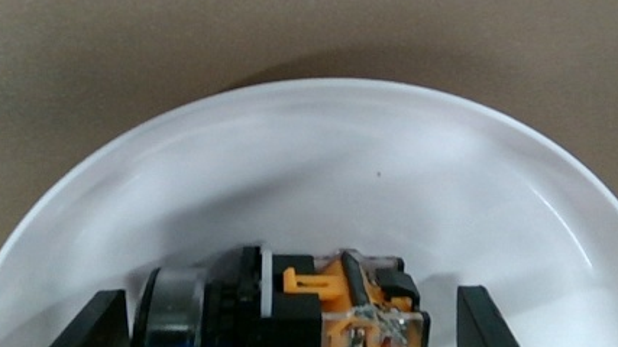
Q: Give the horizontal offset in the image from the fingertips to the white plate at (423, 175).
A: right: 3.5 cm
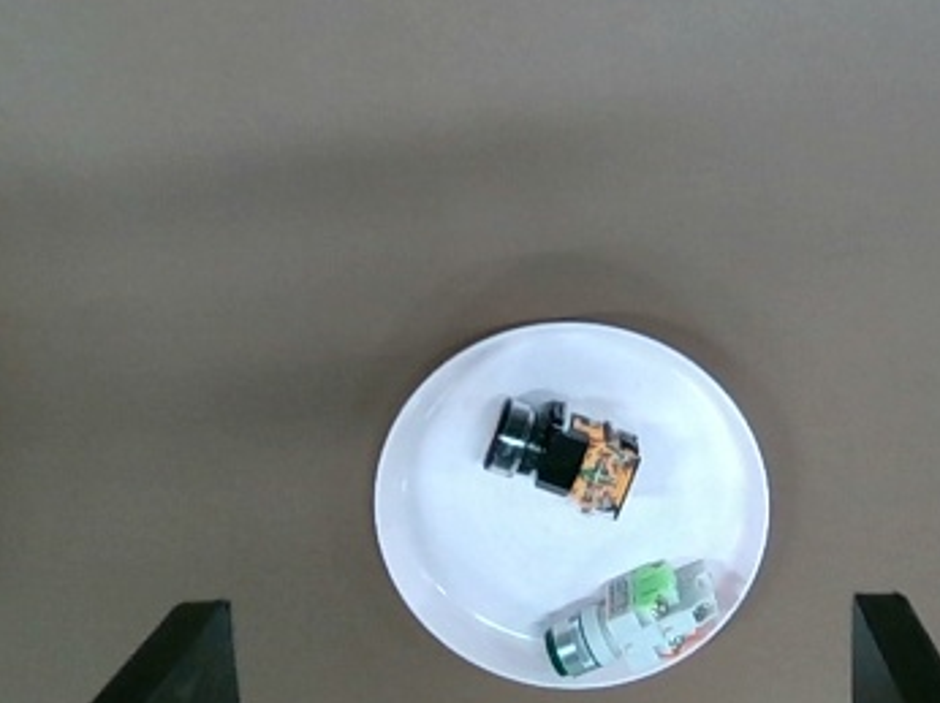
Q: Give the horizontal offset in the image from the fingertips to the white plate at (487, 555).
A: left: 4.6 cm
